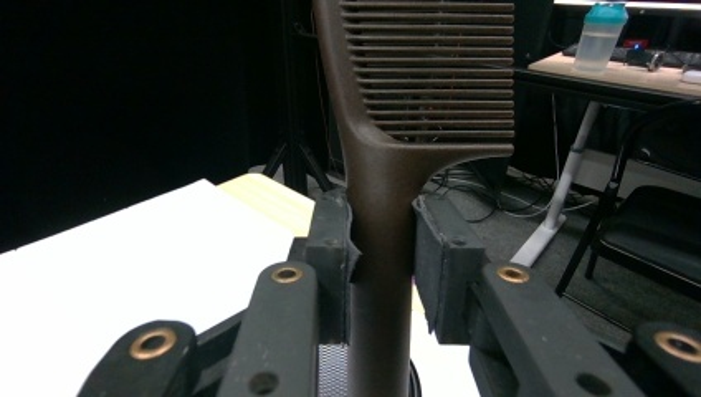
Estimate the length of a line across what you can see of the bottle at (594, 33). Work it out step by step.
Physical size ~ 8.4 cm
Endpoints: (582, 28), (615, 43)
Apparent size = sqrt((615 - 582)**2 + (43 - 28)**2) = 36 px
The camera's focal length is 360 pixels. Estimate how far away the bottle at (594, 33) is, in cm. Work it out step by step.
Distance from the camera = focal length * physical size / apparent size = 360 * 8.4 / 36 = 84.0 cm
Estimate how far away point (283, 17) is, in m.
1.201
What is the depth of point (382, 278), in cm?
8.8
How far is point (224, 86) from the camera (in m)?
1.085
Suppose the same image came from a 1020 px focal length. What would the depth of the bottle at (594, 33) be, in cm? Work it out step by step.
Distance from the camera = focal length * physical size / apparent size = 1020 * 8.4 / 36 = 238.0 cm
